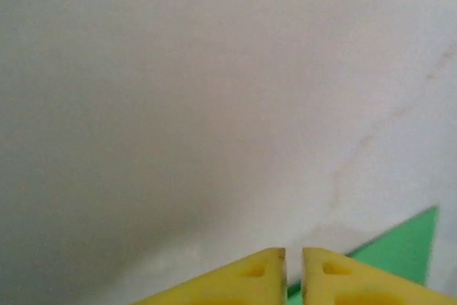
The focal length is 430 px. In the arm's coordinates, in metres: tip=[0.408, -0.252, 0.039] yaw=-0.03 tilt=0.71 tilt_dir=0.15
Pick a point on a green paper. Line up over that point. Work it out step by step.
Green paper: at (400, 252)
Spot straight below the gripper: (246, 232)
Offset right in the picture: about 0.067 m
Offset up in the picture: about -0.039 m
Picture right, in the arm's axes = (cos(yaw), sin(yaw)) = (cos(-0.03), sin(-0.03)) = (1.000, -0.030)
Picture up, in the arm's axes = (-sin(yaw), cos(yaw)) = (0.030, 1.000)
Move = offset right * picture right + offset up * picture up = 0.067 * (1.000, -0.030) + (-0.039) * (0.030, 1.000) = (0.066, -0.041) m
New position = tip + move = (0.408, -0.252) + (0.066, -0.041) = (0.474, -0.293) m
Length of the move = sqrt(0.066^2 + (-0.041)^2) = 0.078 m
Already lined up (within 0.02 m)? 0.078 >= 0.02, so no
